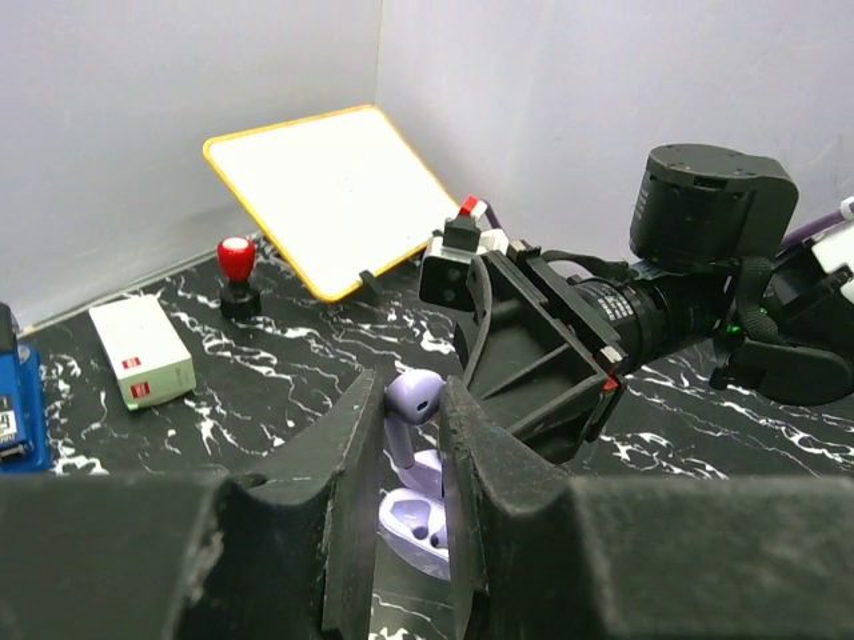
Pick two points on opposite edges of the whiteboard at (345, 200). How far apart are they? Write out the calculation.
Real size ~ 21.0 cm
Opposite edges: (285, 123), (396, 264)
Size in the image = sqrt((396 - 285)**2 + (264 - 123)**2) = 179 px
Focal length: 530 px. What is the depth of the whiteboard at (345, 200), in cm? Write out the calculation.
Depth = focal length * real size / size in the image = 530 * 21.0 / 179 = 62.2 cm
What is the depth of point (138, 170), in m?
0.54
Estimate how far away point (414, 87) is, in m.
0.74
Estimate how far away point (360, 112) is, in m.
0.71
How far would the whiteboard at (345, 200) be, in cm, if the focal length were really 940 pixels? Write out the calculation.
Depth = focal length * real size / size in the image = 940 * 21.0 / 179 = 110.3 cm
